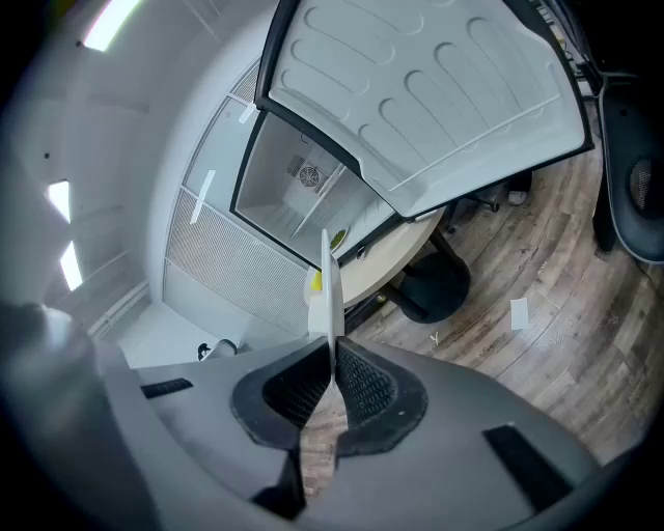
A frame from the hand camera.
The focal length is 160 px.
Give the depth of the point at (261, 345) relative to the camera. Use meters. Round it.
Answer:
~2.4 meters
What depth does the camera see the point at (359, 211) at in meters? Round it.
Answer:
~0.6 meters
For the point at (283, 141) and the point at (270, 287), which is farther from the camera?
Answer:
the point at (270, 287)
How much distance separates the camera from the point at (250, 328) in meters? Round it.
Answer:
~2.2 meters
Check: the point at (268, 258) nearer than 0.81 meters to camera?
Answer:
no
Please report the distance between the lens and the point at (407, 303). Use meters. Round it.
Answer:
~0.9 meters
